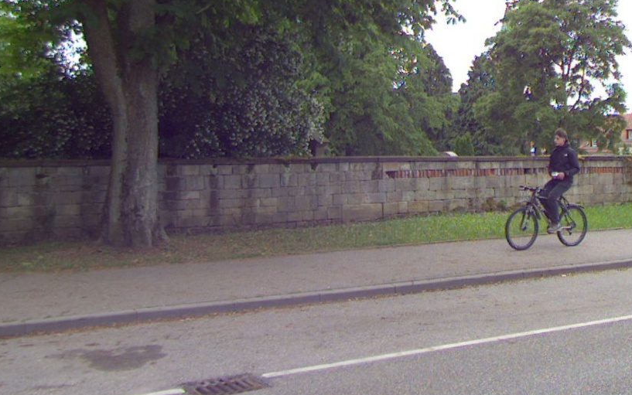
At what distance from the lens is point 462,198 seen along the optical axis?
17.3 m

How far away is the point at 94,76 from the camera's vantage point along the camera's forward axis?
12228mm

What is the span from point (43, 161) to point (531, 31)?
4568cm

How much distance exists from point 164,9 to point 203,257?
4612 mm

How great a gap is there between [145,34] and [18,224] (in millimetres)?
4030

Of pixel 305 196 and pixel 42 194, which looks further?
pixel 305 196

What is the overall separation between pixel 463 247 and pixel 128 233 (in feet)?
16.8

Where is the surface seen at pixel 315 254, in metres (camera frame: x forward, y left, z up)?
(11.21, -0.02, -0.79)

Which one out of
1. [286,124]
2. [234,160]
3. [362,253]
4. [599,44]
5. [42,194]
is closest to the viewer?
[362,253]

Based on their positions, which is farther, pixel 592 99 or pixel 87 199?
pixel 592 99

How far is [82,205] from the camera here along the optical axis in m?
13.8

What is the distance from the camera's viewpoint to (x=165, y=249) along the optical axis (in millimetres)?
11646

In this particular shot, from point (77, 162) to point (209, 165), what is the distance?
228cm

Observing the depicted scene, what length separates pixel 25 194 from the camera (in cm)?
1346

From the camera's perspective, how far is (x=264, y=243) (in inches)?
479

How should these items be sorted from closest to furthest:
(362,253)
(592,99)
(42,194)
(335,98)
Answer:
(362,253)
(42,194)
(335,98)
(592,99)

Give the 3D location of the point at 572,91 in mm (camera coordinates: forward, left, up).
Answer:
(59461, -20805, 8197)

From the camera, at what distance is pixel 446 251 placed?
11.3 metres

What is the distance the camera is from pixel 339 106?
123ft

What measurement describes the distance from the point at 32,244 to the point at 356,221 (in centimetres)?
562

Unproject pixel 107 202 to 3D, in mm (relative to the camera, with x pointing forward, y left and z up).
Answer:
(12262, 3159, -53)

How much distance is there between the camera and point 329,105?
3572 cm

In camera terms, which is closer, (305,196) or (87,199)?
(87,199)
